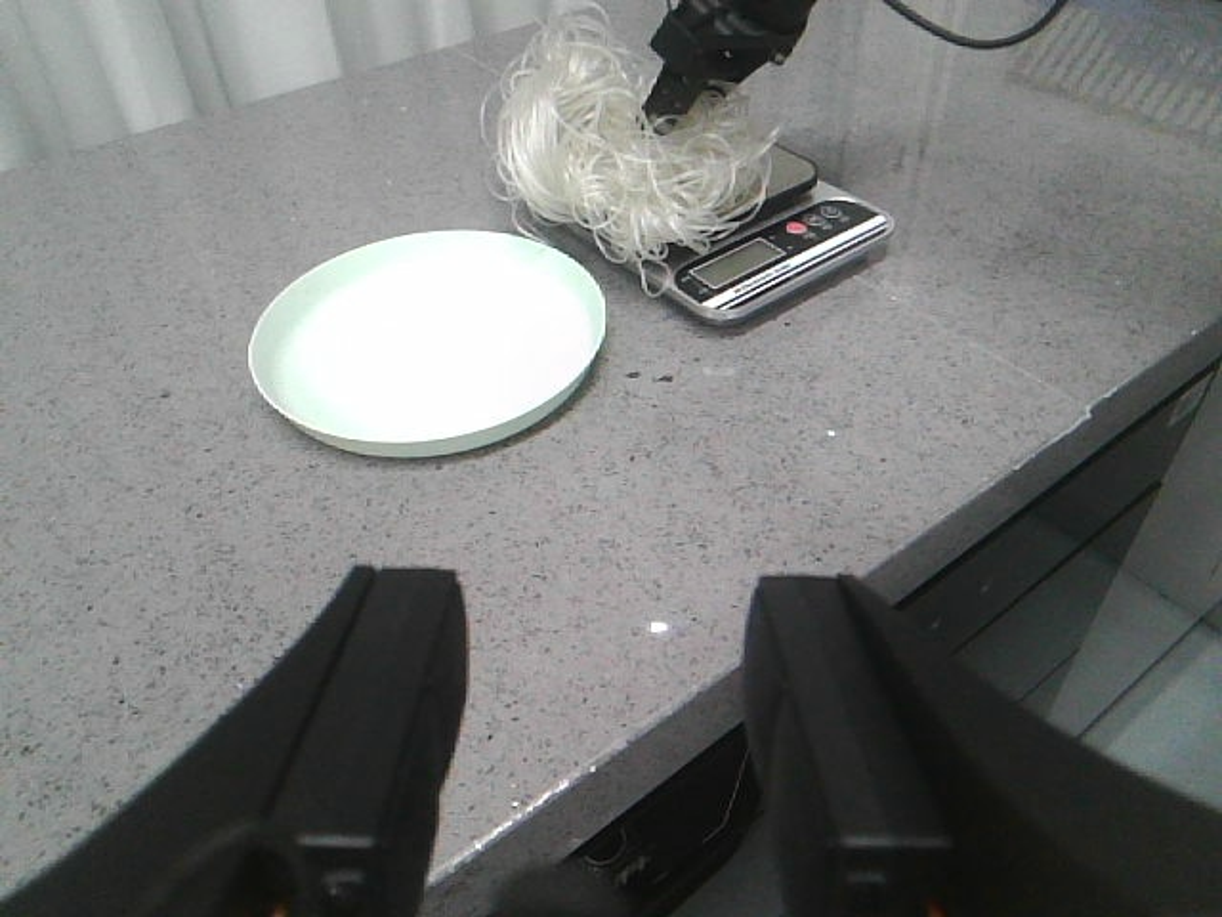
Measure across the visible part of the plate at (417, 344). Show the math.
Real size ≈ 17.8 cm
Edge pixels: (251, 343), (600, 343)
Size in pixels = 600 - 251 = 349 px
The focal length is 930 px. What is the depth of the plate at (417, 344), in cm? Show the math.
Distance = focal length · real size / size in pixels = 930 · 17.8 / 349 = 47.4 cm
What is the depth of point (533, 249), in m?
0.54
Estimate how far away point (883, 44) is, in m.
0.81
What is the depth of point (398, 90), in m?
0.78
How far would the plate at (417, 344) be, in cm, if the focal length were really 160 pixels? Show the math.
Distance = focal length · real size / size in pixels = 160 · 17.8 / 349 = 8.2 cm
